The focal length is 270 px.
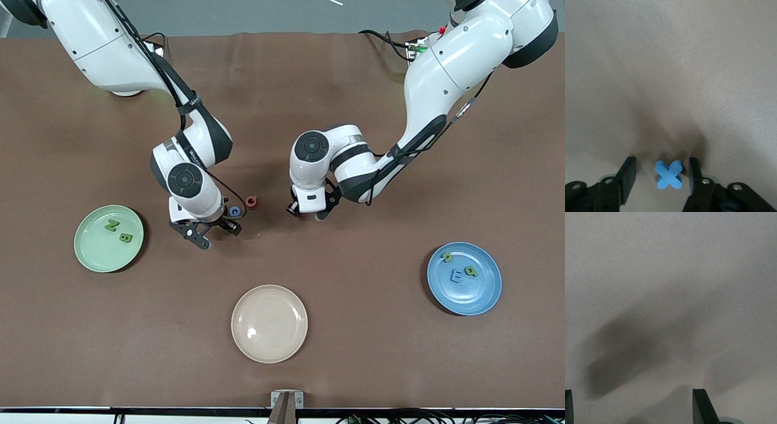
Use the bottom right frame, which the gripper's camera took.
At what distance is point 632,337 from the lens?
16.0 centimetres

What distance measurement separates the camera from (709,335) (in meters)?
0.164

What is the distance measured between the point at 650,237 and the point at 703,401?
9.2cm

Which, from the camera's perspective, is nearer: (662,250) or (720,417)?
(662,250)

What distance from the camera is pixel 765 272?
0.516ft

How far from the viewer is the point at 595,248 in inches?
5.71

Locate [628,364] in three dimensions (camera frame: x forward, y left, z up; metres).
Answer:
(0.165, 0.026, -0.029)

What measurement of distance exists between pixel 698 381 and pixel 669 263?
0.076 m

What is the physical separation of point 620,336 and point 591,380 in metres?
0.034

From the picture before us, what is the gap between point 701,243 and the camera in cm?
15.0

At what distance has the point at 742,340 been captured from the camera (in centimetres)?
16.7

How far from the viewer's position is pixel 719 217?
147mm

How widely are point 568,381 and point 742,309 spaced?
0.380 feet

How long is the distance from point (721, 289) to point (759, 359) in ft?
0.168

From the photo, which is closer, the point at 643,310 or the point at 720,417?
the point at 643,310

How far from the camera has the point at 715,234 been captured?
0.489 ft

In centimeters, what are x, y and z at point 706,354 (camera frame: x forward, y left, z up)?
(16.7, -2.1, -2.3)

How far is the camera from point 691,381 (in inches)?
6.74

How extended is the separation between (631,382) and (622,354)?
19 millimetres

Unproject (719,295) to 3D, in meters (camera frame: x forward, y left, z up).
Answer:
(0.158, -0.028, 0.013)
